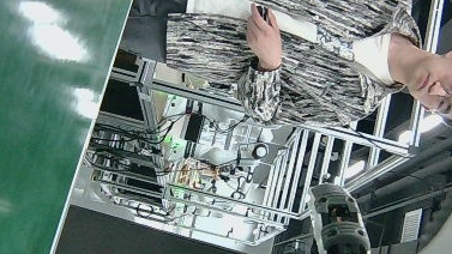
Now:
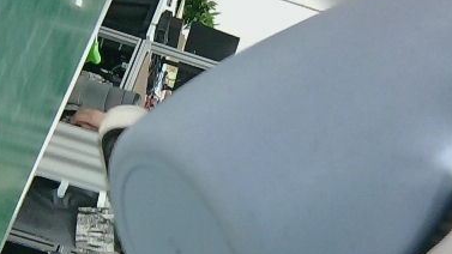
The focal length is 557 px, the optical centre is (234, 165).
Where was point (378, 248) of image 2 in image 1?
out of view
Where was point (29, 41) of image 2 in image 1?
out of view
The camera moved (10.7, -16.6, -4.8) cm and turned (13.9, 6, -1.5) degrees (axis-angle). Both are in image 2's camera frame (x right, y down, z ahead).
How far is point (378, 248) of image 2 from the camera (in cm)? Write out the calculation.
Match in image 1: out of view, so can't triangulate
Depth by eye ≈ 12.7 cm
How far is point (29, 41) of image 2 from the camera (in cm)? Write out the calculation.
Match in image 1: out of view, so can't triangulate
Depth by eye ≈ 33.2 cm
